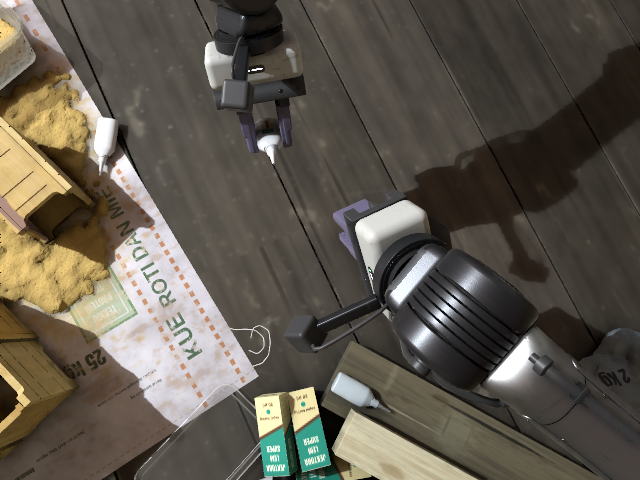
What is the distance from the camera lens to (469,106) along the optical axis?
31.46 inches

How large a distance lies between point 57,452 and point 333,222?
49.9 cm

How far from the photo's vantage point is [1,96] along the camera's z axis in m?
0.71

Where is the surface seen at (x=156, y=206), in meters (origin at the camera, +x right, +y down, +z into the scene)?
(-0.246, -0.050, 0.712)

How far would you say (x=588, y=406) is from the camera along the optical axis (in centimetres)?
29.7

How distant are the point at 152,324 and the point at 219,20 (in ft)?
1.40

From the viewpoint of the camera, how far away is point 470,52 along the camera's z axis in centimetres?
81.8

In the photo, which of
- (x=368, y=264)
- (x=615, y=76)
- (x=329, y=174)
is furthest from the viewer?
(x=615, y=76)

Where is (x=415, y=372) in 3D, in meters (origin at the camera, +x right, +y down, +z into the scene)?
(0.143, 0.199, 0.710)

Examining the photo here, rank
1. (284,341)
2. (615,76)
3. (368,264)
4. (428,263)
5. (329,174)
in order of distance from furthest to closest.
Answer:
(615,76)
(329,174)
(284,341)
(368,264)
(428,263)

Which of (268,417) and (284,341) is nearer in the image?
(268,417)

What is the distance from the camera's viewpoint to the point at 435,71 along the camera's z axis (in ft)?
2.64

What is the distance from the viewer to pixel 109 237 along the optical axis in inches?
27.42

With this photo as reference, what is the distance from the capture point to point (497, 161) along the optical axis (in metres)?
0.79

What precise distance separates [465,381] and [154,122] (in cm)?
62.1

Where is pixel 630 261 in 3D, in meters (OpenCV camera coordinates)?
(0.512, 0.035, 0.780)

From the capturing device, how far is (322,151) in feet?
2.48

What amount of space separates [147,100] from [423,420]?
0.64 m

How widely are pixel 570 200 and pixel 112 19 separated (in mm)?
804

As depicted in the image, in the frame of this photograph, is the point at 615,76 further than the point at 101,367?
Yes

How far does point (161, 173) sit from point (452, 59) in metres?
0.52

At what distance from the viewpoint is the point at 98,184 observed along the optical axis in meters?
0.70

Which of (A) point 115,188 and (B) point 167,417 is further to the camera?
(A) point 115,188
